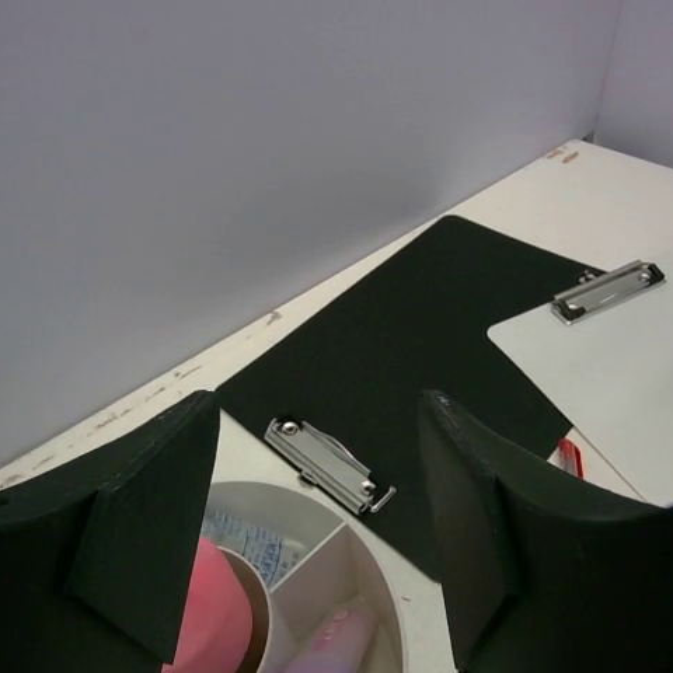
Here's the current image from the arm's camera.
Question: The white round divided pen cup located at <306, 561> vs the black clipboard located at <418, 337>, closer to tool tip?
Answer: the white round divided pen cup

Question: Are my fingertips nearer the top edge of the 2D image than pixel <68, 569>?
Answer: yes

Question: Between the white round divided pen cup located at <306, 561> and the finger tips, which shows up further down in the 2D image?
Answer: the white round divided pen cup located at <306, 561>

